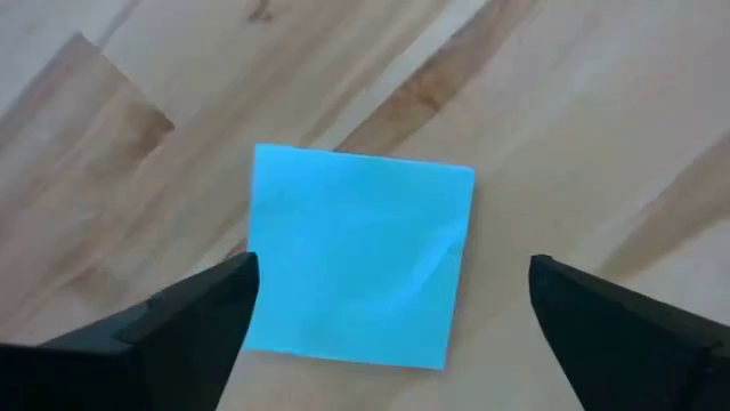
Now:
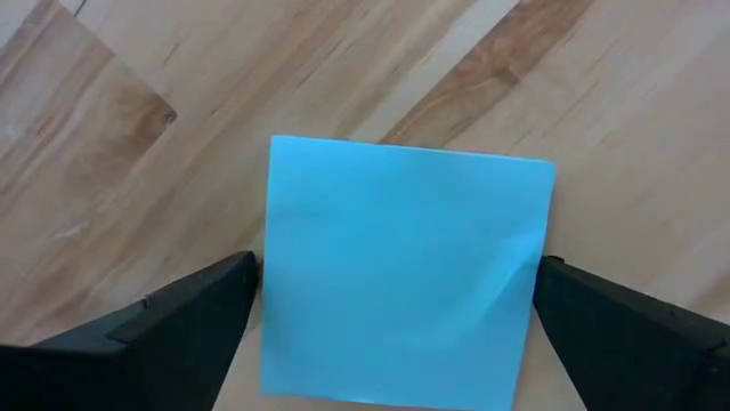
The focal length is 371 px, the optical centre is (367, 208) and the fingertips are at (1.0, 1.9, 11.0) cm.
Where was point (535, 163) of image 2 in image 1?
[458, 170]
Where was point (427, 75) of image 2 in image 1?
[369, 101]
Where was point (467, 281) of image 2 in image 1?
[404, 258]
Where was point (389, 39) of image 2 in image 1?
[341, 72]
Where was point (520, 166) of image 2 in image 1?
[447, 171]
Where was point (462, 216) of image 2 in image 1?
[399, 207]
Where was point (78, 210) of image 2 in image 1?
[93, 199]
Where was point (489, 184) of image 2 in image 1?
[420, 183]
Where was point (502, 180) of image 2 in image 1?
[430, 181]
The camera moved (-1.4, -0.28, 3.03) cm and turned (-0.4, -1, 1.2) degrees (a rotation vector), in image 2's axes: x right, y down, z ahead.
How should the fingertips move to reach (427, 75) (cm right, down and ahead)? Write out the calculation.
In image 1: (369, 101)
Lens distortion: small
Without the rotation = (369, 101) rotated by (0.4, 1, -1.2) degrees = (373, 98)
Parallax in x = 373 − 427 = -54 px
Pixels from centre = 373 − 367 = 6 px
Depth = (focal length × move right − pixels from centre × move ahead) / parallax = (371 × (-1.4) − 6 × 3.03) / (-54) = (-519.4 − 18.18) / (-54) = -537.58 / (-54) = 10.0 cm
Right of the camera = (x − centre x) × depth / focal length = (427 − 367) × 10.0 / 371 = 1.6 cm
Down from the camera = (y − centre y) × depth / focal length = (75 − 208) × 10.0 / 371 = -3.6 cm
Offset = (right, down, depth) − fingertips = (1.6, -3.6, 10.0) − (1.0, 1.9, 11.0) = (0.6, -5.5, -1.0) cm
Between the fingers? no
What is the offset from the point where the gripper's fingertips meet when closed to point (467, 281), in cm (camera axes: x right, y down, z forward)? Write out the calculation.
In image 1: (404, 258)
Lens distortion: small
Without the rotation = (404, 258) rotated by (0.4, 1, -1.2) degrees = (412, 255)
Parallax in x = 412 − 467 = -55 px
Pixels from centre = 412 − 367 = 45 px
Depth = (focal length × move right − pixels from centre × move ahead) / parallax = (371 × (-1.4) − 45 × 3.03) / (-55) = (-519.4 − 136.35) / (-55) = -655.75 / (-55) = 11.9 cm
Right of the camera = (x − centre x) × depth / focal length = (467 − 367) × 11.9 / 371 = 3.2 cm
Down from the camera = (y − centre y) × depth / focal length = (281 − 208) × 11.9 / 371 = 2.3 cm
Offset = (right, down, depth) − fingertips = (3.2, 2.3, 11.9) − (1.0, 1.9, 11.0) = (2.2, 0.4, 0.9) cm
Between the fingers? maybe
